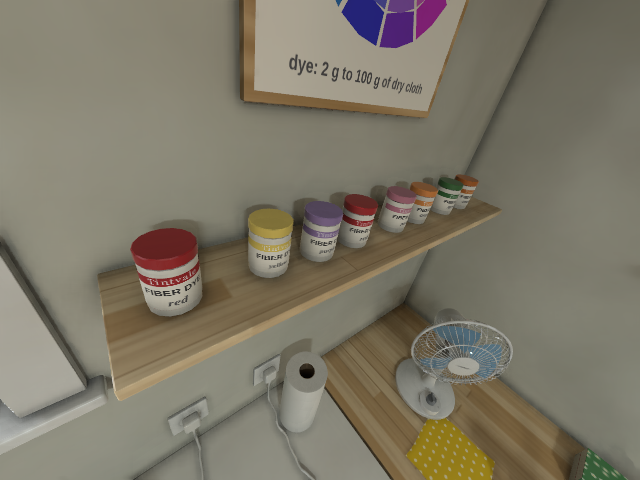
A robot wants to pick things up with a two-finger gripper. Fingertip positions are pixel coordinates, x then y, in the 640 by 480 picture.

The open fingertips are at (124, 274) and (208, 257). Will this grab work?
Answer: Yes

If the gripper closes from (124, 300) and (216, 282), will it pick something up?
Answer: No

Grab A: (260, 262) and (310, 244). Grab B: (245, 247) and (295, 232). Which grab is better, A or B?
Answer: B

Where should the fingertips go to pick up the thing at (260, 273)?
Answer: [[241, 235], [298, 239]]

